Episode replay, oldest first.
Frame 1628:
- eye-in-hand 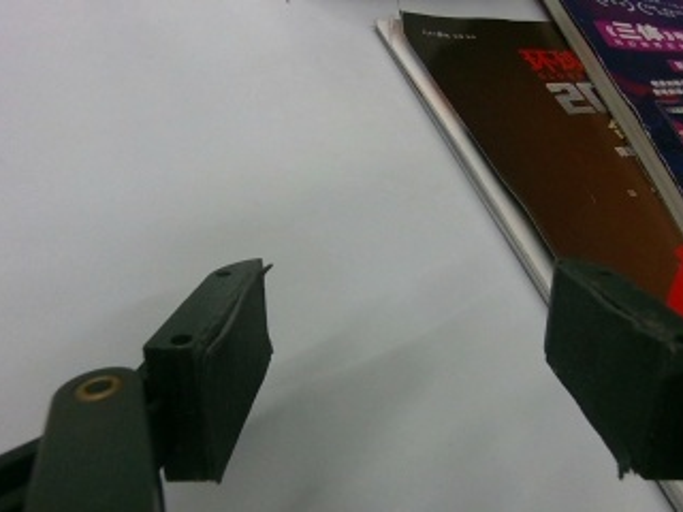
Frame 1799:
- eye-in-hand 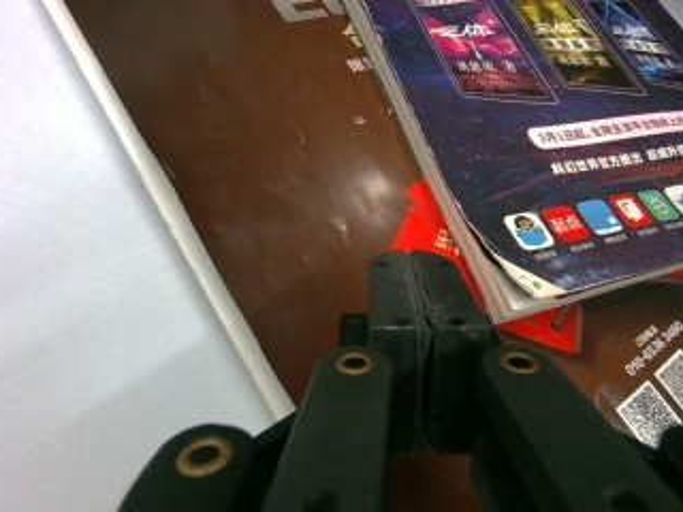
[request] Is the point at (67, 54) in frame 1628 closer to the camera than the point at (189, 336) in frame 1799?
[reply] no
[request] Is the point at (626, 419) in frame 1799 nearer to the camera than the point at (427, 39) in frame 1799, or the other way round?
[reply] the point at (626, 419) in frame 1799
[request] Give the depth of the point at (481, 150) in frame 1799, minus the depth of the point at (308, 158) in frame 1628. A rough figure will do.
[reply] -26 millimeters
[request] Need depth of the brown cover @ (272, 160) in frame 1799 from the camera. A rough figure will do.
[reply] 137 millimeters
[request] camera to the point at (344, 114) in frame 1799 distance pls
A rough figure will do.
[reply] 151 millimeters
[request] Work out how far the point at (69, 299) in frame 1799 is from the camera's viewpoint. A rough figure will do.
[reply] 115 millimeters
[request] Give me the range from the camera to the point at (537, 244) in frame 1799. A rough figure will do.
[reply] 127 millimeters
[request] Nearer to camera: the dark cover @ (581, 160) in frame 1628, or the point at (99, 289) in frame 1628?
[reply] the point at (99, 289) in frame 1628
